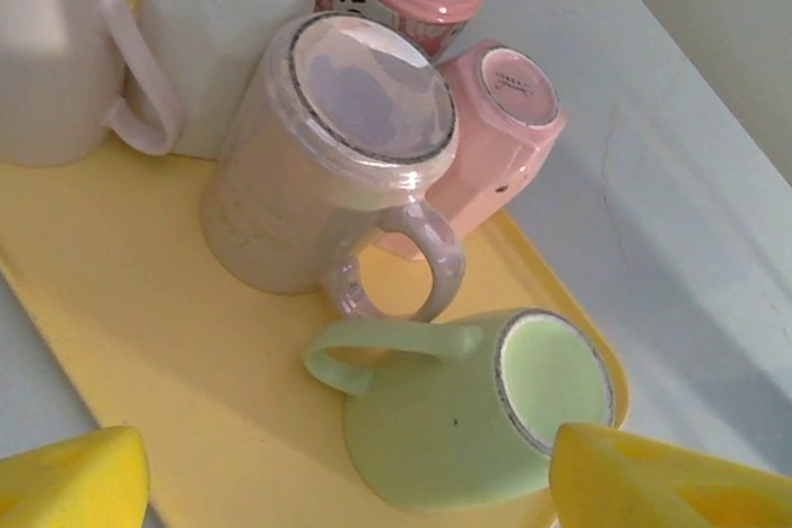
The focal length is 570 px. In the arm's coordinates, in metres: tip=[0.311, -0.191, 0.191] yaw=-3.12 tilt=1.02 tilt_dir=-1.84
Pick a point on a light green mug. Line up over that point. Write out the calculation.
Light green mug: pixel (456, 416)
Going straight down, the gripper lands at: (176, 517)
Offset right in the picture ≈ 0.091 m
Offset up in the picture ≈ 0.034 m
Picture right, in the arm's axes = (cos(yaw), sin(yaw)) = (cos(-3.12), sin(-3.12)) = (-1.000, -0.022)
Picture up, in the arm's axes = (-sin(yaw), cos(yaw)) = (0.022, -1.000)
Move = offset right × picture right + offset up × picture up = 0.091 × (-1.000, -0.022) + 0.034 × (0.022, -1.000) = (-0.090, -0.036) m
Target = tip + move = (0.311, -0.191) + (-0.090, -0.036) = (0.221, -0.227) m
Distance to move = √((-0.090)² + (-0.036)²) = 0.097 m
Already lined up (within 0.02 m)? 0.097 ≥ 0.02, so no
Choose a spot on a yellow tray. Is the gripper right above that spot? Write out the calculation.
Yellow tray: pixel (173, 351)
Going straight down, the gripper lands at: (176, 517)
Offset right in the picture ≈ -0.011 m
Offset up in the picture ≈ 0.069 m
Picture right, in the arm's axes = (cos(yaw), sin(yaw)) = (cos(-3.12), sin(-3.12)) = (-1.000, -0.022)
Picture up, in the arm's axes = (-sin(yaw), cos(yaw)) = (0.022, -1.000)
Move = offset right × picture right + offset up × picture up = -0.011 × (-1.000, -0.022) + 0.069 × (0.022, -1.000) = (0.013, -0.069) m
Target = tip + move = (0.311, -0.191) + (0.013, -0.069) = (0.324, -0.260) m
Distance to move = √(0.013² + (-0.069)²) = 0.070 m
Lined up (within 0.02 m)? 0.070 ≥ 0.02, so no
